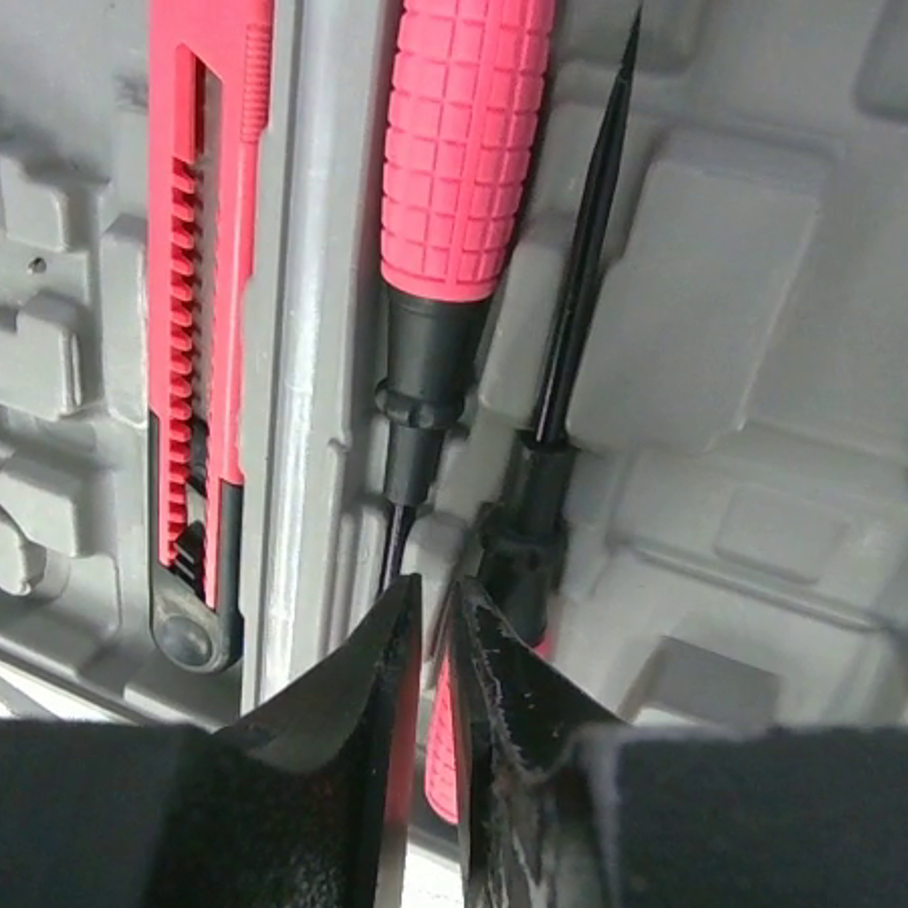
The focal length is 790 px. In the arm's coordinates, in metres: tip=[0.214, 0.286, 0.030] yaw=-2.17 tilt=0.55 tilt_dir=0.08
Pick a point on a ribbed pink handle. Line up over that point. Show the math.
Ribbed pink handle: pixel (469, 55)
Going straight down, the gripper lands at: (452, 568)
Offset right in the picture ≈ 0.005 m
Offset up in the picture ≈ 0.089 m
Picture right, in the arm's axes = (cos(yaw), sin(yaw)) = (cos(-2.17), sin(-2.17)) = (-0.564, -0.826)
Picture up, in the arm's axes = (-sin(yaw), cos(yaw)) = (0.826, -0.564)
Move = offset right × picture right + offset up × picture up = 0.005 × (-0.564, -0.826) + 0.089 × (0.826, -0.564) = (0.071, -0.054) m
Target = tip + move = (0.214, 0.286) + (0.071, -0.054) = (0.285, 0.232) m
Distance to move = √(0.071² + (-0.054)²) = 0.089 m
Lined up before moving (within 0.02 m)? 0.089 ≥ 0.02, so no
